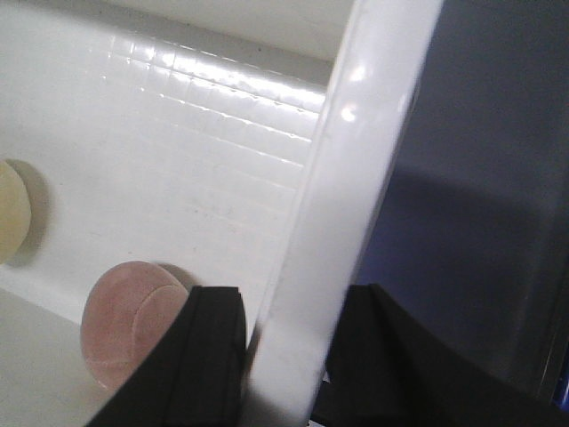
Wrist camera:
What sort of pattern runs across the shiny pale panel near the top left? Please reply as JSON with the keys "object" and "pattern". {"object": "shiny pale panel", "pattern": "grid of thin lines"}
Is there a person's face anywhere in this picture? No, there is no face in the picture.
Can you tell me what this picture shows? A close-up from a gripper's camera shows a blurry, glossy white bar-like object between dark fingers, with a rounded pink item and part of a pale yellow one on a light surface to the left and a dark area to the right.
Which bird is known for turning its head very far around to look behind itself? The owl
dist the spot at pixel (384, 126) to the point at (129, 319), in cm? Return JSON. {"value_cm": 25.9}
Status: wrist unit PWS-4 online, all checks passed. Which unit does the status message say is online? PWS-4
Would you say the point at (129, 319) is behind the spot at pixel (80, 71), depth-wise, from the camera's view? Return JSON. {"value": false}
